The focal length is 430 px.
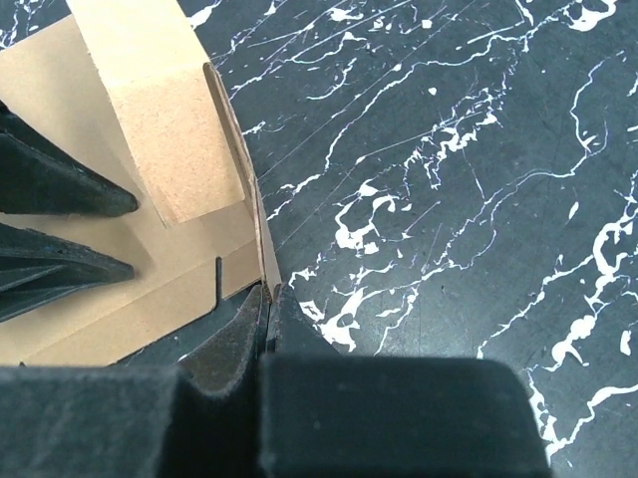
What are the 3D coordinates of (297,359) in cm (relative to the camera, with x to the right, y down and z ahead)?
(-0.2, 1.0, 3.4)

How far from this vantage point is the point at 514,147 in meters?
0.247

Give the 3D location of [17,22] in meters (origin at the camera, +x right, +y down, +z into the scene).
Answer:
(-0.229, -0.164, 0.313)

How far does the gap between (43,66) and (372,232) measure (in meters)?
0.262

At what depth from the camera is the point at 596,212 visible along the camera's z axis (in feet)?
0.764

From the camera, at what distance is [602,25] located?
26.3 centimetres

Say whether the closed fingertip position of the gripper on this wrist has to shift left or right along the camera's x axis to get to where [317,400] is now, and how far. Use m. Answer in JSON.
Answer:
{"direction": "right", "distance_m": 0.016}

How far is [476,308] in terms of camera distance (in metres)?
0.225

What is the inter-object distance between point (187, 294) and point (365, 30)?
0.199m

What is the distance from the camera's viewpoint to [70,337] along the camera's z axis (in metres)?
0.239

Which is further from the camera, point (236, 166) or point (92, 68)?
point (92, 68)

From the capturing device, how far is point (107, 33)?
0.399 ft

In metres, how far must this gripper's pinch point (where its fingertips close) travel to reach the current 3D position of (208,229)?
0.115

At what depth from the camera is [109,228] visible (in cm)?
25.6

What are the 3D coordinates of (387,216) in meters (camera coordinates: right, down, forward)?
(0.038, -0.012, 0.243)

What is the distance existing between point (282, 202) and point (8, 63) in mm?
236

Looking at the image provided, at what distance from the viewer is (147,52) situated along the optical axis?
119 millimetres

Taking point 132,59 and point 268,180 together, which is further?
point 268,180

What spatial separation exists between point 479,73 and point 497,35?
0.095 ft

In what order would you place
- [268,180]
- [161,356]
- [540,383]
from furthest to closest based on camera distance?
[268,180] → [161,356] → [540,383]

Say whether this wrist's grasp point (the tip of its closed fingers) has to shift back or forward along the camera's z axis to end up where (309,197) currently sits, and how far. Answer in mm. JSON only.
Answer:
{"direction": "forward", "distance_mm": 102}

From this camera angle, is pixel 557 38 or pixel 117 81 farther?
pixel 557 38

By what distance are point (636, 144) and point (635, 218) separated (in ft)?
0.139

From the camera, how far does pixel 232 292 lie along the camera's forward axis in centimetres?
23.9

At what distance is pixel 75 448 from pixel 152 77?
0.107 meters

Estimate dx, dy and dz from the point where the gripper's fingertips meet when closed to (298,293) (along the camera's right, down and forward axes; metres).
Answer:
(0.005, 0.011, 0.088)

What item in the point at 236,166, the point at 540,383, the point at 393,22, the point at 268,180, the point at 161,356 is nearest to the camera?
the point at 236,166
